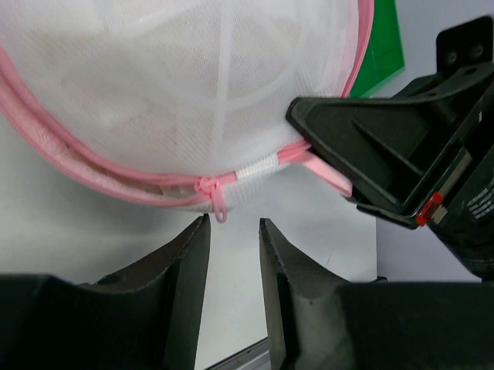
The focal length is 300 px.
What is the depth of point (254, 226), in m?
0.332
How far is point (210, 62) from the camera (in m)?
0.115
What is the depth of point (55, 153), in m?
0.107
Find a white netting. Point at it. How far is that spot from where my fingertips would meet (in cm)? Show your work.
Where the fingertips would meet: at (233, 222), depth ≈ 14.9 cm
White netting: at (168, 86), depth ≈ 11.2 cm
Ahead = object depth - fingertip depth = 11.2 - 14.9 = -3.7 cm
Right of the fingertips ≈ -2.3 cm
Down from the fingertips ≈ -5.5 cm
Straight-line distance = √(ahead² + right² + down²) = √((-3.7)² + (-2.3)² + (-5.5)²) = 7.0 cm
